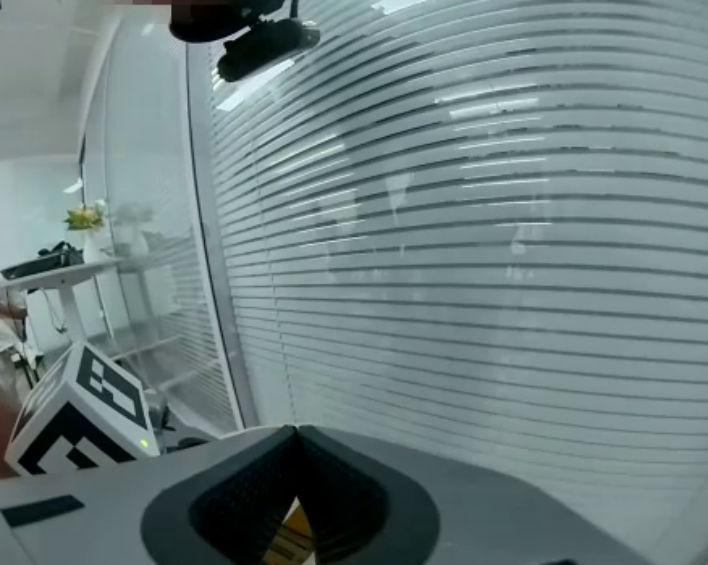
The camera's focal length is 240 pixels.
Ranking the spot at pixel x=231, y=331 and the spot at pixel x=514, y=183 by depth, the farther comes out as the spot at pixel x=231, y=331.
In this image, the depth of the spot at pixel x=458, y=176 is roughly 9.7 in.
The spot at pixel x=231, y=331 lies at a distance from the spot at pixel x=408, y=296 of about 15.3 in.
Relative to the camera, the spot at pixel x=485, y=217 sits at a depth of 9.7 in.
